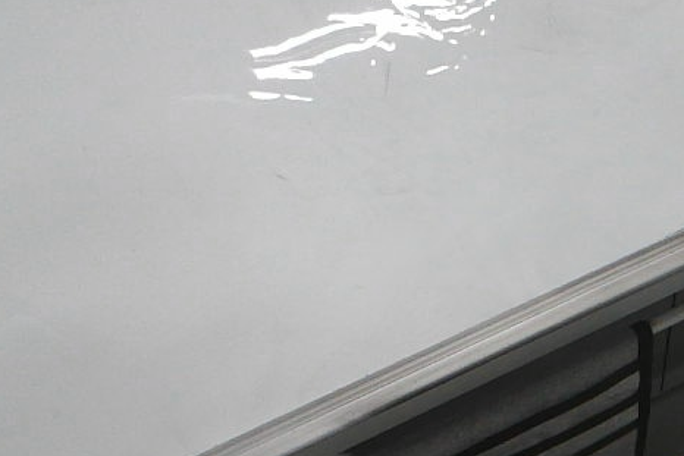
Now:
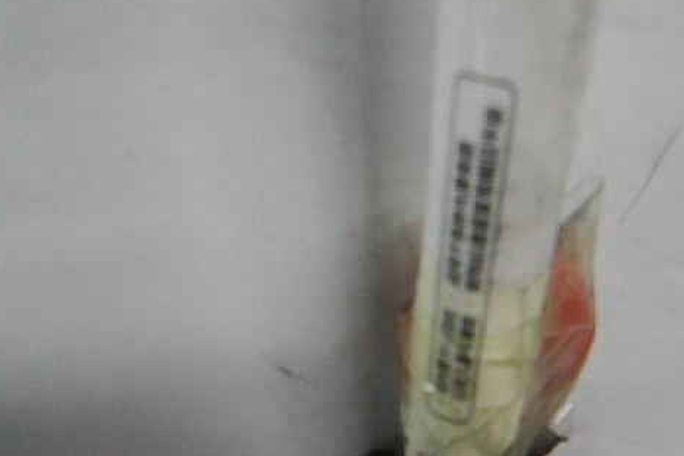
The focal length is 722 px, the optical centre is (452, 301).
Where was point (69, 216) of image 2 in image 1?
[200, 128]
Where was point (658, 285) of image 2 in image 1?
[408, 120]
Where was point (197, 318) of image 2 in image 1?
[244, 158]
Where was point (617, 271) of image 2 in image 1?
[389, 117]
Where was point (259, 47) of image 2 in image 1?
[241, 65]
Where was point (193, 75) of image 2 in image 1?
[225, 78]
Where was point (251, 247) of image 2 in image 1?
[255, 129]
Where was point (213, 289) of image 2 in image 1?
[247, 146]
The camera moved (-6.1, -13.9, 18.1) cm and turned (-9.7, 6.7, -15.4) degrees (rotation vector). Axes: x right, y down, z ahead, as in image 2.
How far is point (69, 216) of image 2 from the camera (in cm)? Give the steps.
In image 1: (200, 128)
Lens distortion: small
With the camera's turn undone = (200, 128) rotated by (9.7, -6.7, 15.4) degrees = (161, -101)
Disparity in y = -101 − 216 = -317 px
Pixels from centre = -101 − 301 = -402 px
Depth = (focal length × move down − pixels from centre × move ahead) / disparity = (722 × (-13.9) − (-402) × 18.1) / (-317) = (-10035.8 − (-7276.2)) / (-317) = -2759.6 / (-317) = 8.7 cm
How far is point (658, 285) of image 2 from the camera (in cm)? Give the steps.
In image 1: (408, 120)
Lens distortion: small
With the camera's turn undone = (408, 120) rotated by (9.7, -6.7, 15.4) degrees = (389, -36)
Disparity in y = -36 − 285 = -321 px
Pixels from centre = -36 − 301 = -337 px
Depth = (focal length × move down − pixels from centre × move ahead) / disparity = (722 × (-13.9) − (-337) × 18.1) / (-321) = (-10035.8 − (-6099.7)) / (-321) = -3936.1 / (-321) = 12.3 cm
